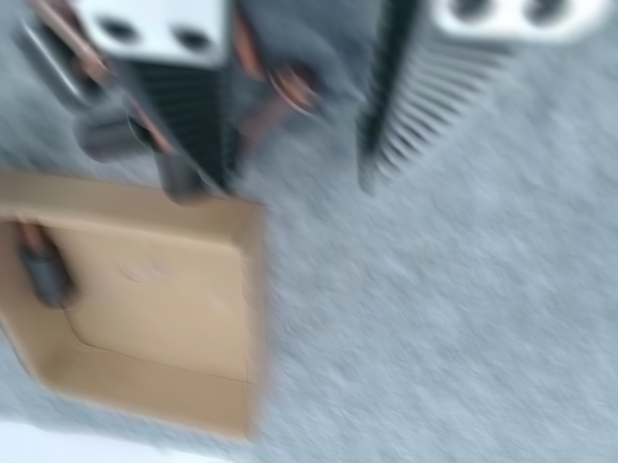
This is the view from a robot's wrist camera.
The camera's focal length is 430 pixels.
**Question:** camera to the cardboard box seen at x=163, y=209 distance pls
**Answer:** The cardboard box seen at x=163, y=209 appears at a camera distance of 19.8 centimetres.

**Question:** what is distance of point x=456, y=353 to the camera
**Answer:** In this image, the depth of point x=456, y=353 is roughly 25.1 centimetres.

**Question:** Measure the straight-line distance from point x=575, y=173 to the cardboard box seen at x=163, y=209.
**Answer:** The 3D distance between point x=575, y=173 and the cardboard box seen at x=163, y=209 comes to 17.5 centimetres.

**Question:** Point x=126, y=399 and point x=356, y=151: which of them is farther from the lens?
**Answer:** Given point x=126, y=399 and point x=356, y=151, the farther one from the lens is point x=126, y=399.

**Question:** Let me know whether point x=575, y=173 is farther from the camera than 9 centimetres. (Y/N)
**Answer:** Y

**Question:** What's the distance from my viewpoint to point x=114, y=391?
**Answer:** From the lens, point x=114, y=391 is about 28.5 centimetres away.

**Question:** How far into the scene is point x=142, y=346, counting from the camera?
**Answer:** Along the camera's viewing axis, point x=142, y=346 is 30.2 centimetres out.

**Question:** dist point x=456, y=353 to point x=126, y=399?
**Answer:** The distance of point x=456, y=353 from point x=126, y=399 is about 20.7 centimetres.

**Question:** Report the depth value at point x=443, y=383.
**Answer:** The estimated depth of point x=443, y=383 from the camera is 26.9 centimetres.

